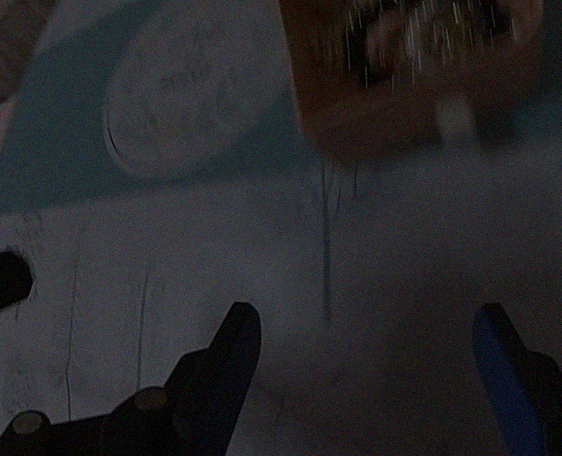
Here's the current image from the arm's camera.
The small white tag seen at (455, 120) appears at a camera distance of 182 mm.
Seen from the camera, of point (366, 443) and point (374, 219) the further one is point (374, 219).
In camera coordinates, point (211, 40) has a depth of 328 mm.
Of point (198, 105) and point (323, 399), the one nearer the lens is point (323, 399).
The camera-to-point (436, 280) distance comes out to 197 mm.
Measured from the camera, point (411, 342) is 195 mm away.
